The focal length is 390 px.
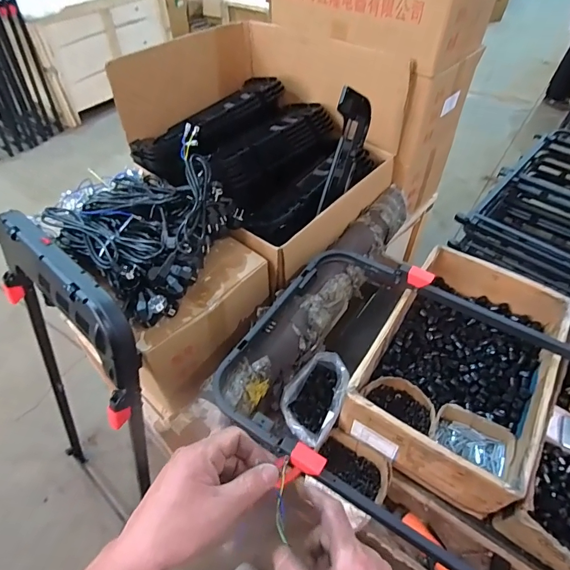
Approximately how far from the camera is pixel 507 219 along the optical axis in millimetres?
2054

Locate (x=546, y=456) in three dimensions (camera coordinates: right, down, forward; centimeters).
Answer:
(53.6, 35.2, 78.0)

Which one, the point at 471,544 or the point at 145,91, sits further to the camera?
the point at 145,91

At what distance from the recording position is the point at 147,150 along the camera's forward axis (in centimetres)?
107.6

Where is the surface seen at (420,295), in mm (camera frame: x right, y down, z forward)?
(375, 31, 1071)

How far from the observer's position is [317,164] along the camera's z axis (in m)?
1.16

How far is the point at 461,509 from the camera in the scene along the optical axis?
2.517 ft

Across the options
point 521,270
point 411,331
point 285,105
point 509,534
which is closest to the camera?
point 509,534

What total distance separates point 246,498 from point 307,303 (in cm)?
57.6

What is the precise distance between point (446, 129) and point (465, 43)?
0.27m

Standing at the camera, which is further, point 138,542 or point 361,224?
point 361,224

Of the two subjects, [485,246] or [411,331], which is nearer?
[411,331]

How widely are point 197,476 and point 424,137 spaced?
111.0 centimetres

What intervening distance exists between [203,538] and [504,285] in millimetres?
955

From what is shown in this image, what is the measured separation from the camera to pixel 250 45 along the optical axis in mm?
1278

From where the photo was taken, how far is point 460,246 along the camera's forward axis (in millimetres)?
1664

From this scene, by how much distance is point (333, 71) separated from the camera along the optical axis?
114.7 cm

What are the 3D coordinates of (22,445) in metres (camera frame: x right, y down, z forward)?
(-1.055, 0.646, 1.609)

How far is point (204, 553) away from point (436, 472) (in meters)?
0.89

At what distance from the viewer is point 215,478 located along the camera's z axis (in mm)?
362

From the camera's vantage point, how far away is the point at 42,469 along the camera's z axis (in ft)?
5.13

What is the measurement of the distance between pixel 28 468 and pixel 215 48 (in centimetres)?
169.1

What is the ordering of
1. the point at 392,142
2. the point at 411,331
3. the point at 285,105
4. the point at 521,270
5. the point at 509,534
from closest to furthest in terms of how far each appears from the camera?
the point at 509,534, the point at 411,331, the point at 392,142, the point at 285,105, the point at 521,270
